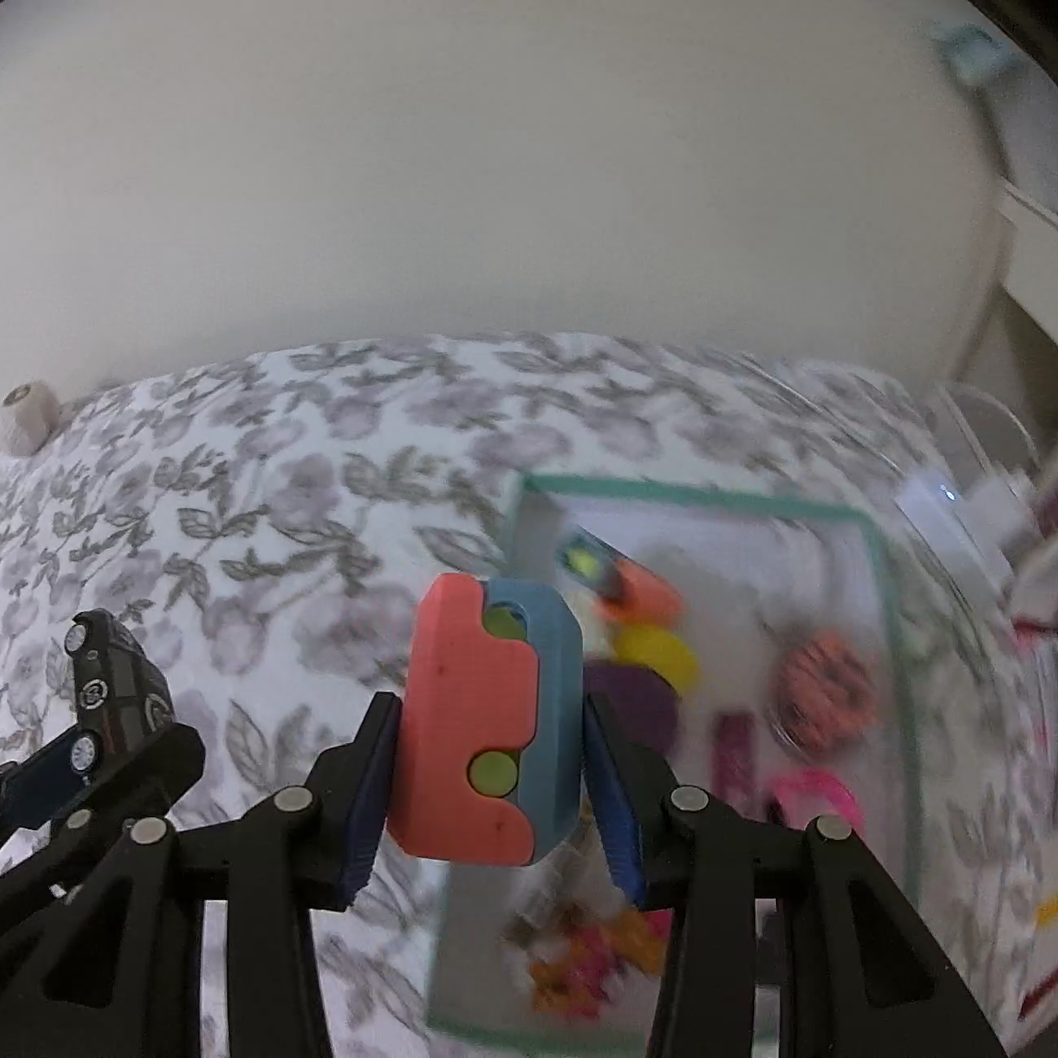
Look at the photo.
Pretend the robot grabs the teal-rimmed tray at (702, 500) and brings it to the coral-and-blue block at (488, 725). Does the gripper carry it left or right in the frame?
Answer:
Left
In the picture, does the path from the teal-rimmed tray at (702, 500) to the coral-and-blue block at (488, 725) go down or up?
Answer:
Down
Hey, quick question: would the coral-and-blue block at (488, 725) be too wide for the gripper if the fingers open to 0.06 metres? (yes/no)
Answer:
No
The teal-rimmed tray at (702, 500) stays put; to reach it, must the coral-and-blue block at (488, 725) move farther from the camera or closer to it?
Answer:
Farther
